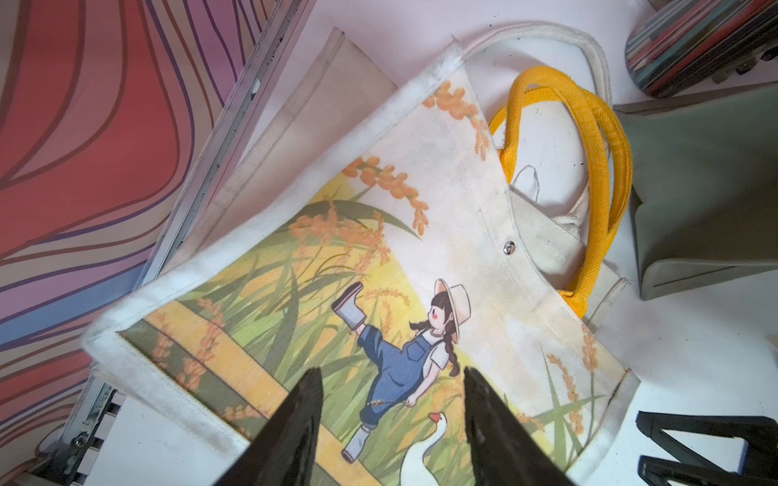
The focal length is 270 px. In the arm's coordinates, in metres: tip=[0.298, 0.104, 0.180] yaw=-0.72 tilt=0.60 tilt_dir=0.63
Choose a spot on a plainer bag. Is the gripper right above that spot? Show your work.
Plainer bag: at (328, 96)
Where the gripper would land: (368, 329)
Error right in the image ≈ -0.035 m
Error up in the image ≈ 0.174 m
Image right, in the arm's axes = (cos(yaw), sin(yaw)) = (cos(-0.72), sin(-0.72)) = (0.752, -0.659)
Image up, in the arm's axes = (-sin(yaw), cos(yaw)) = (0.659, 0.752)
Move = error right × image right + error up × image up = -0.035 × (0.752, -0.659) + 0.174 × (0.659, 0.752) = (0.088, 0.154) m
Target = tip + move = (0.298, 0.104) + (0.088, 0.154) = (0.386, 0.258) m
Distance to move = √(0.088² + 0.154²) = 0.177 m
Lined up (within 0.02 m)? 0.177 ≥ 0.02, so no
